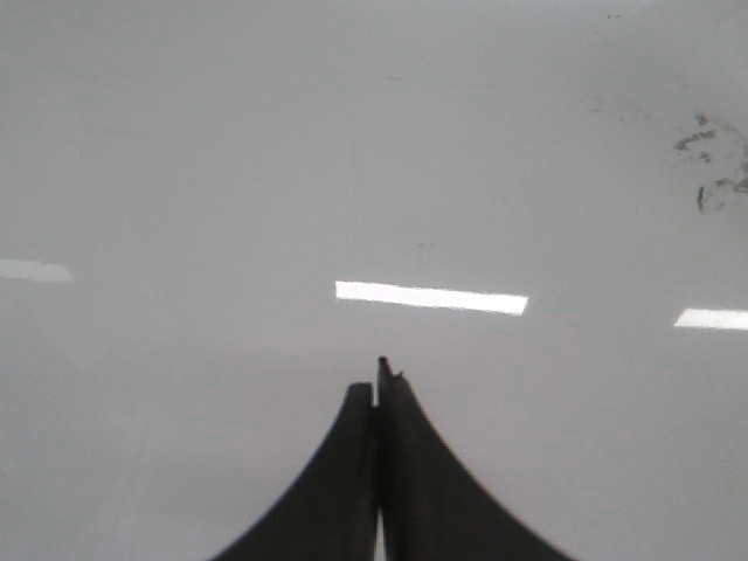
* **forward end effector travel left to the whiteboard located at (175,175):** 0.240 m.
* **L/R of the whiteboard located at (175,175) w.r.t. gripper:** Left.
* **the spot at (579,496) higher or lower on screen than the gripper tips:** Lower.
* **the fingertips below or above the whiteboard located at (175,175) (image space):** Below.
